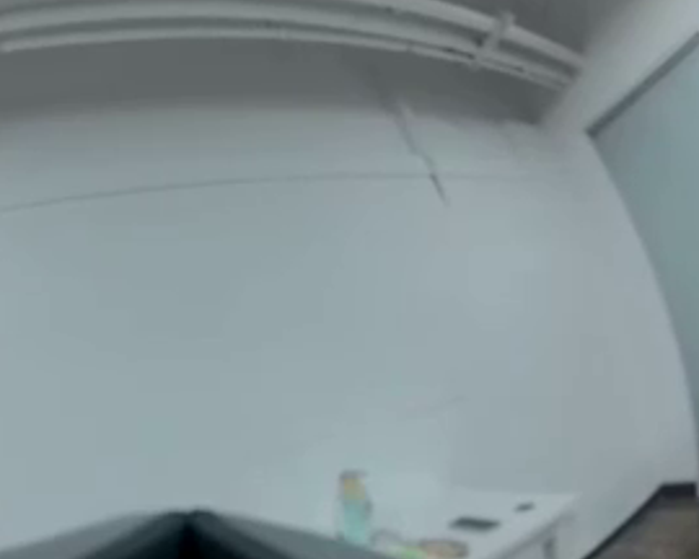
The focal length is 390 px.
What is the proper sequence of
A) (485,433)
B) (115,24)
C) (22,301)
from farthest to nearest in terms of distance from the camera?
1. (485,433)
2. (115,24)
3. (22,301)

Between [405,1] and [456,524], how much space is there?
6.813ft

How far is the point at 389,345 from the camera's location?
5.359 feet

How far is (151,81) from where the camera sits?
1.68m

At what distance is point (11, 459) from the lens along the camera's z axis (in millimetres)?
811

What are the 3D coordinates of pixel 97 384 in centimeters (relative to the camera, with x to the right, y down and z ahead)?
(-79.6, 34.2, 104.2)

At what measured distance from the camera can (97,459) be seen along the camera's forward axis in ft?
3.13

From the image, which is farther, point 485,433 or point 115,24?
point 485,433

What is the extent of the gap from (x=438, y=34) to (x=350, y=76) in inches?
22.20

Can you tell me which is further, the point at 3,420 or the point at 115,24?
the point at 115,24

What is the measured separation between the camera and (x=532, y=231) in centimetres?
240.9

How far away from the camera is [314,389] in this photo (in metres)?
1.41

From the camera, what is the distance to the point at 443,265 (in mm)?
1955

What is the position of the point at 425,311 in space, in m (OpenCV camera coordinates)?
(0.333, 0.137, 1.789)

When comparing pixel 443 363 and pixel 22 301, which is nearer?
pixel 22 301

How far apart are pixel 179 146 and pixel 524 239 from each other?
190.6 centimetres

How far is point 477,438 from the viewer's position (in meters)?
1.67

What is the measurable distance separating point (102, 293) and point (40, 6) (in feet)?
3.90

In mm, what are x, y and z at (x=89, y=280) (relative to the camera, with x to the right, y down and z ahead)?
(-898, -12, 1158)

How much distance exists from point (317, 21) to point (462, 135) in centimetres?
119.4

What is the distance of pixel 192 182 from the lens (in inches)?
59.72

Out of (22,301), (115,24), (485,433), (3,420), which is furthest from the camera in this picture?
(485,433)

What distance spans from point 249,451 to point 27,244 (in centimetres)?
113.1
